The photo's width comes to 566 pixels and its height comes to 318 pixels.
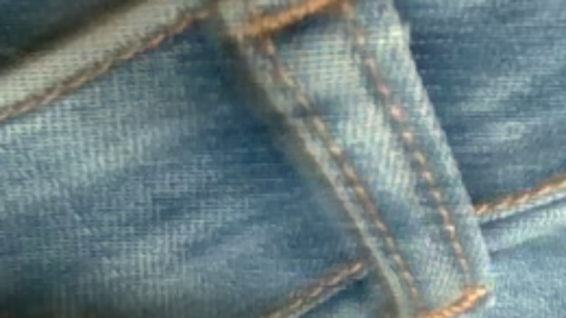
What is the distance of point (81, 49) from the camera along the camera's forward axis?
9.0cm

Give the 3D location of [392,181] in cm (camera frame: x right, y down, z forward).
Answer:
(1.6, 0.3, 10.2)

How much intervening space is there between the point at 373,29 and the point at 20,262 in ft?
0.187

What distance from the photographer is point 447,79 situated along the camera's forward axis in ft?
0.342

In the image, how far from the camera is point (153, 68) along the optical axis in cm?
9.3

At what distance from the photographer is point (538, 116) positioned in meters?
0.110

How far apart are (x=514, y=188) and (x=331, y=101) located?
1.37 inches

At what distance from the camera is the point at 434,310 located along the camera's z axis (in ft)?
0.357

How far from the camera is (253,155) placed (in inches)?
3.86

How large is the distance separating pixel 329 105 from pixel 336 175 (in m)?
0.010

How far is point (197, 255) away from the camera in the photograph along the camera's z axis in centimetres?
9.9

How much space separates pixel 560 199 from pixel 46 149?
78mm

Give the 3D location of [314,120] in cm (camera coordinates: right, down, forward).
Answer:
(0.4, -0.5, 9.7)

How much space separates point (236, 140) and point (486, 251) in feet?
0.144

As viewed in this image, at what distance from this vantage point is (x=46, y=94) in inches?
3.53

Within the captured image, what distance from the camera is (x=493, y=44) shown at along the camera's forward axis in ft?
0.343

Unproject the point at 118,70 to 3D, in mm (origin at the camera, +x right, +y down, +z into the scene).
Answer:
(-21, -11, 92)
